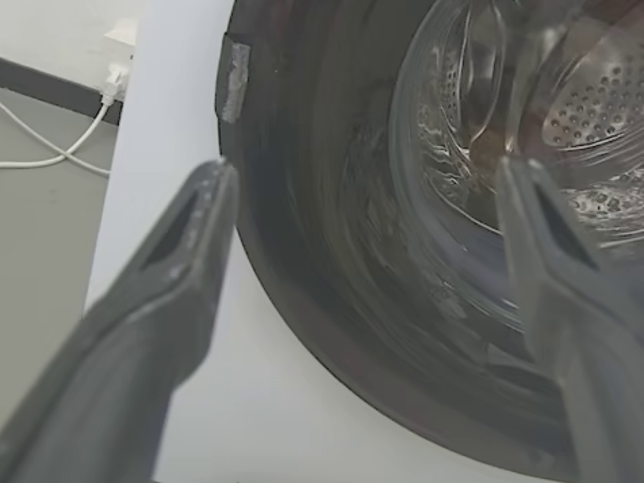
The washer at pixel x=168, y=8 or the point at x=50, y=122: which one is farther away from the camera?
the point at x=50, y=122
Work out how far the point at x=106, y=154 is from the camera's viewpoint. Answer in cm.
about 109.9 cm
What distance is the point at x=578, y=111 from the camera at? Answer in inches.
about 16.9 in
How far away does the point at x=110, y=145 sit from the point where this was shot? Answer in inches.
about 44.0 in
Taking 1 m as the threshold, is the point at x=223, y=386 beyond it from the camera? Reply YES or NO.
NO
